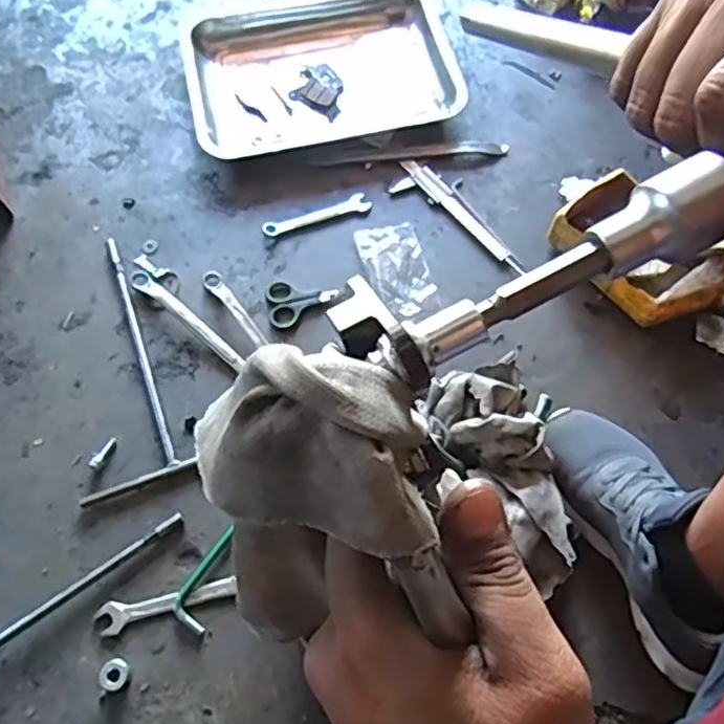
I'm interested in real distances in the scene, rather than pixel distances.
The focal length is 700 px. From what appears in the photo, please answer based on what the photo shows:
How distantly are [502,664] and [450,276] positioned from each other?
65.3 centimetres

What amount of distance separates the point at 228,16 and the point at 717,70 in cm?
93.8

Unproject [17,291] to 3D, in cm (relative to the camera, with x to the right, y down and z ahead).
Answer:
(-40.5, -8.3, 81.7)

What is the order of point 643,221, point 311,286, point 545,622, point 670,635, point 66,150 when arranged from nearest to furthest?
point 643,221, point 545,622, point 670,635, point 311,286, point 66,150

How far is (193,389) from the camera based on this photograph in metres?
0.763

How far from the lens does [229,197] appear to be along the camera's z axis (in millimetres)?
874

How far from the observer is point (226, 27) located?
971 mm

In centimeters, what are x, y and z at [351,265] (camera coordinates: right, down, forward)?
(-1.3, -11.5, 82.9)

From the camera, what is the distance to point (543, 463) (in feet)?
2.159

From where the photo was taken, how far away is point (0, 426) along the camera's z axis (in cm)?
74.4

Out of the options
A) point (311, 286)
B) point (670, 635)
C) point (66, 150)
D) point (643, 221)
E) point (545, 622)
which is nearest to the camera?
point (643, 221)

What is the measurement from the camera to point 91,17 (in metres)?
1.010

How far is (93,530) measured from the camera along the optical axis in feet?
2.285

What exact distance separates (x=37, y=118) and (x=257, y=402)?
0.920 meters

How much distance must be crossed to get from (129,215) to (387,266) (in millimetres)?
326

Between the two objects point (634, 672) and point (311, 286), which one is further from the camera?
point (311, 286)

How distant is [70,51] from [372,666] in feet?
3.376

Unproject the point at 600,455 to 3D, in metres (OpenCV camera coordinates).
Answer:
(0.231, 0.090, 0.674)

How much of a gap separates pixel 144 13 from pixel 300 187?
39.5 cm

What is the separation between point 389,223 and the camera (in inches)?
33.79

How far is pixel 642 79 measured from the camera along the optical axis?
0.224m

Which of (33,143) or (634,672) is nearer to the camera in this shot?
(634,672)
